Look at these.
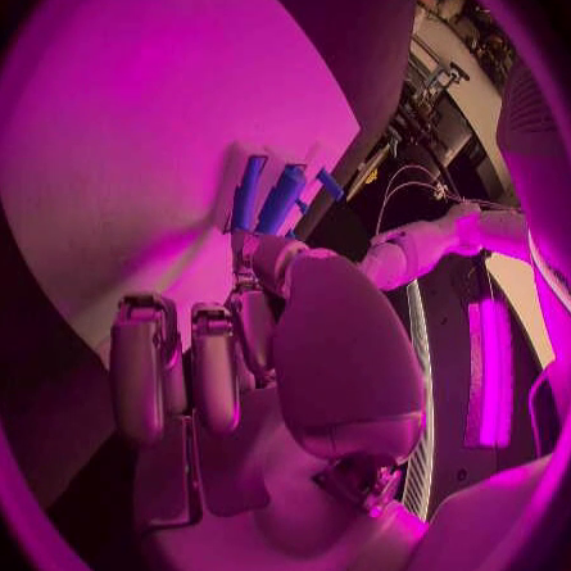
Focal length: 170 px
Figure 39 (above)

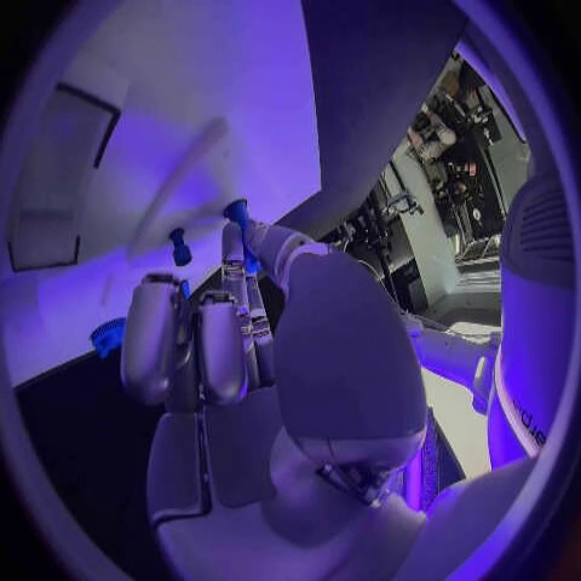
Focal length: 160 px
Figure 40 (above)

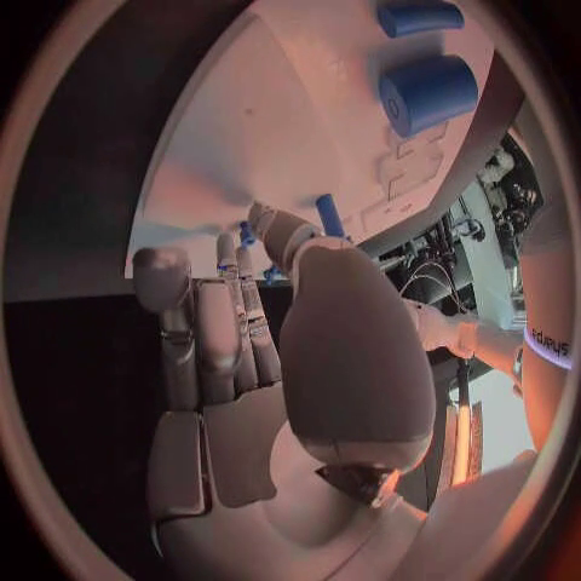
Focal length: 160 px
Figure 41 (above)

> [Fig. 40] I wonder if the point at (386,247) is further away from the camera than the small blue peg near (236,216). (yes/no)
yes
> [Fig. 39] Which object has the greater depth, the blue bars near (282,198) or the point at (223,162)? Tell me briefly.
The blue bars near (282,198) is farther.
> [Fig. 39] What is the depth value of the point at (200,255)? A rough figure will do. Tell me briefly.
About 14 cm.
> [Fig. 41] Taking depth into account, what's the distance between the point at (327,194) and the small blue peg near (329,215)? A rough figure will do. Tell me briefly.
Approximately 2 cm.
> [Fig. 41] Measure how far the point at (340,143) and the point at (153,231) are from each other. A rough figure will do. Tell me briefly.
Around 16 cm, point to point.
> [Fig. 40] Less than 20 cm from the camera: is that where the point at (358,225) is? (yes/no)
no
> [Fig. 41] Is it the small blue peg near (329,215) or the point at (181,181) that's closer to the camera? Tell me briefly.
The point at (181,181), it seems.
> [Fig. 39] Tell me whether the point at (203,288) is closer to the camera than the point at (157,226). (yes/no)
no
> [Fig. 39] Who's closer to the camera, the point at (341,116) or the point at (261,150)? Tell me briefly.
The nearer one is the point at (261,150).
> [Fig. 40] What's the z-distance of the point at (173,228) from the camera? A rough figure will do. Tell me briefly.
About 10 cm from the camera.
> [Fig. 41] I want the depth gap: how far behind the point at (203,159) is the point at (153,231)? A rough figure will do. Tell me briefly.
The point at (153,231) is 3 cm farther back.
